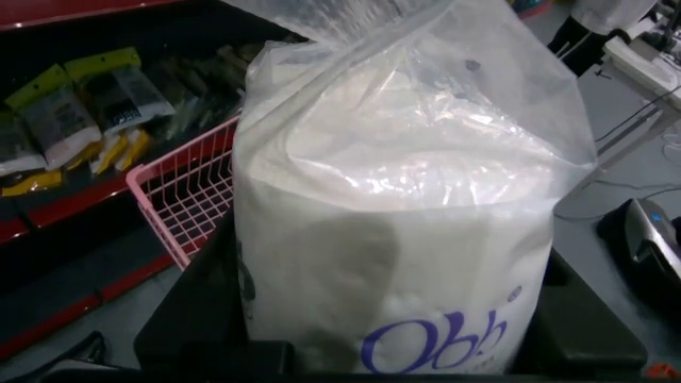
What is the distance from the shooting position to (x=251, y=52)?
3.419 feet

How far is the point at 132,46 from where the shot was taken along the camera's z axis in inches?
33.70

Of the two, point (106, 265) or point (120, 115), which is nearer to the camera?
point (120, 115)

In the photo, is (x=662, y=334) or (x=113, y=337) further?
(x=662, y=334)

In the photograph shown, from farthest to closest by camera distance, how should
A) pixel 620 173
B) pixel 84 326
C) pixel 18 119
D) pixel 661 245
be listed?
pixel 620 173 → pixel 661 245 → pixel 84 326 → pixel 18 119

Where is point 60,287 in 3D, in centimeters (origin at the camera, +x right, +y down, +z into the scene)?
(-80.5, 28.1, 100.1)

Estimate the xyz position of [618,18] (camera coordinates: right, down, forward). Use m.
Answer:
(0.990, -0.609, 1.223)

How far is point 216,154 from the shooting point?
69.9 centimetres

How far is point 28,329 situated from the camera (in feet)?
3.093

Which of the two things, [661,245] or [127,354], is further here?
[661,245]

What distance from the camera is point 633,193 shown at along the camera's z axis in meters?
1.999

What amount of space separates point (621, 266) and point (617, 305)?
199mm

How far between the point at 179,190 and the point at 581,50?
1535 mm

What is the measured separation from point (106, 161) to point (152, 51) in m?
0.327

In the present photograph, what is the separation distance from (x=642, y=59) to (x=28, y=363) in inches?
86.50

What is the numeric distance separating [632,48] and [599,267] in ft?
3.191

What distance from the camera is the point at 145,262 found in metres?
1.103

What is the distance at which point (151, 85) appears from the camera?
2.690 feet

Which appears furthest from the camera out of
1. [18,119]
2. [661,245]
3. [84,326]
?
[661,245]

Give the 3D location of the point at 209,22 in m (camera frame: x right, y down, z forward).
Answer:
(-0.352, -0.456, 0.943)

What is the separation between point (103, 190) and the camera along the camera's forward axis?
2.577ft

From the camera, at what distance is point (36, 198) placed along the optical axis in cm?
73.3

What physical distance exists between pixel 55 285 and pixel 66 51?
0.660 m
